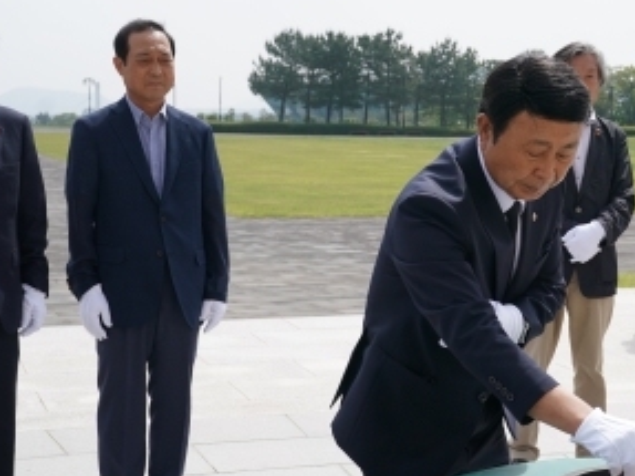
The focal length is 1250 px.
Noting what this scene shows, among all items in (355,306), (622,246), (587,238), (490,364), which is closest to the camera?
(490,364)

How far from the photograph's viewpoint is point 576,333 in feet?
19.5

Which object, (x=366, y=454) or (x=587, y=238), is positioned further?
(x=587, y=238)

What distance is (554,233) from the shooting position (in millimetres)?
3286

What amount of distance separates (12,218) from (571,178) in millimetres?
2589

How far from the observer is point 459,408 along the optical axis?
296 cm

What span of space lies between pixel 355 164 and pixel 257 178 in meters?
8.45

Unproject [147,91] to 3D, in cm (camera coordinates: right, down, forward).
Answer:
(-64, -55, 483)

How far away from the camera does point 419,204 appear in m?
2.79

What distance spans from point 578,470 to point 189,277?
2329mm

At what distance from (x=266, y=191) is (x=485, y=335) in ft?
81.5

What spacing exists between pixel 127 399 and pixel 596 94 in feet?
7.93

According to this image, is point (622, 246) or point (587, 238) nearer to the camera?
point (587, 238)

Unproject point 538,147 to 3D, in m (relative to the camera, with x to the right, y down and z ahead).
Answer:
(0.48, -0.20, 2.69)

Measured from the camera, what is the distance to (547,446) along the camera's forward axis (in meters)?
6.09

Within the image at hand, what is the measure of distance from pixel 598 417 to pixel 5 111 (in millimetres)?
2913

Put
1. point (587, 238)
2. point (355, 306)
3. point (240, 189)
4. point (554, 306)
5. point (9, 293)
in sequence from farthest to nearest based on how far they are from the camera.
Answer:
1. point (240, 189)
2. point (355, 306)
3. point (587, 238)
4. point (9, 293)
5. point (554, 306)

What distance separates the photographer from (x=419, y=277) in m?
2.73

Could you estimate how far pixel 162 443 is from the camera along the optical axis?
4.88 metres

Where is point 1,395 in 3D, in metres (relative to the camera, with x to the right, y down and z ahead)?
(-1.13, 0.57, 4.59)

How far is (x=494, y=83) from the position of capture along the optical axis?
2712mm

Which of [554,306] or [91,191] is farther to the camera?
[91,191]

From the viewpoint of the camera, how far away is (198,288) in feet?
16.1
